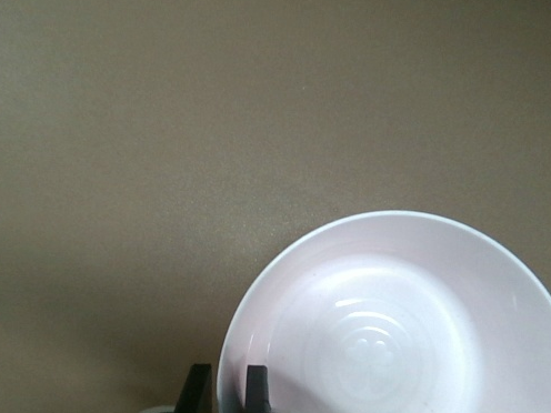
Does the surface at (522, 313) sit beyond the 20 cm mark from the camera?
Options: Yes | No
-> No
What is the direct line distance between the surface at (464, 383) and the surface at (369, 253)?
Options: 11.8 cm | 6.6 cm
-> 6.6 cm
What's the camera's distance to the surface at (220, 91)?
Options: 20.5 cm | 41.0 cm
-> 20.5 cm
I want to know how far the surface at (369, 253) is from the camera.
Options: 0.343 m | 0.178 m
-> 0.178 m
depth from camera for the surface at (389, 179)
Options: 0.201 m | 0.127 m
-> 0.201 m
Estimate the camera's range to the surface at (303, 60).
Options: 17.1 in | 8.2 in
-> 8.2 in
